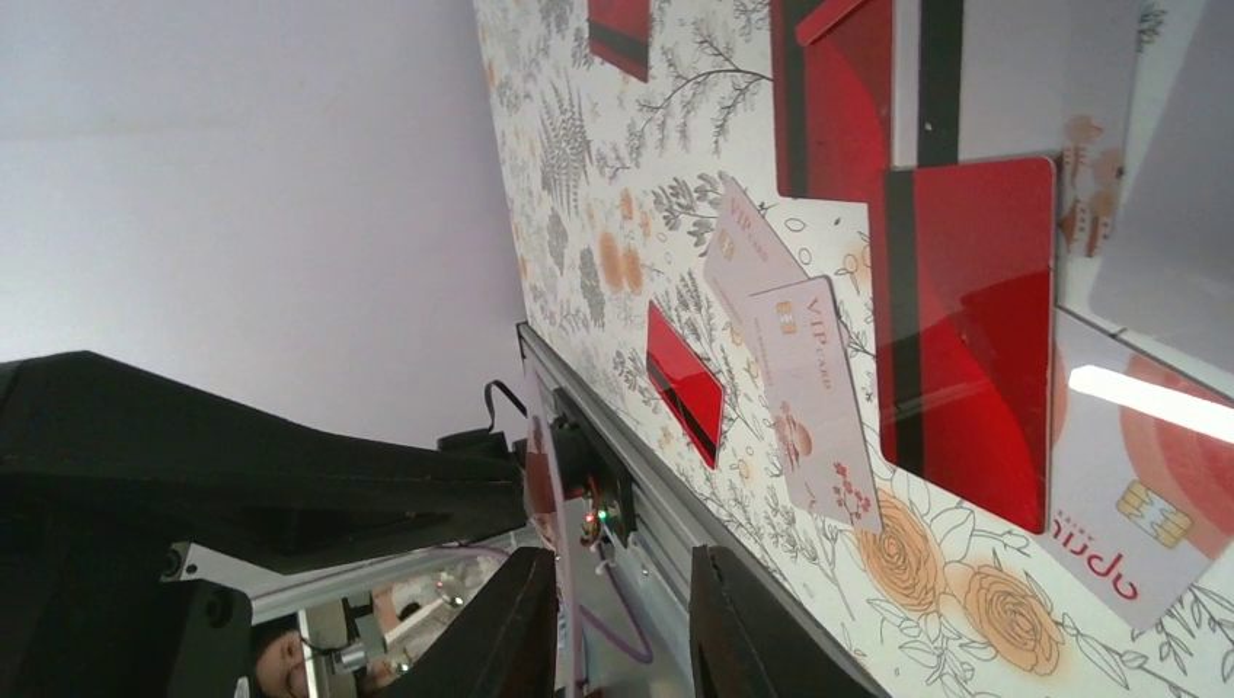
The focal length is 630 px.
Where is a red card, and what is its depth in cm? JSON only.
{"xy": [962, 319], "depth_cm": 15.2}
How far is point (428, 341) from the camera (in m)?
0.79
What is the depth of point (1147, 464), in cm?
11.9
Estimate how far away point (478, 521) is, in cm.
11.3
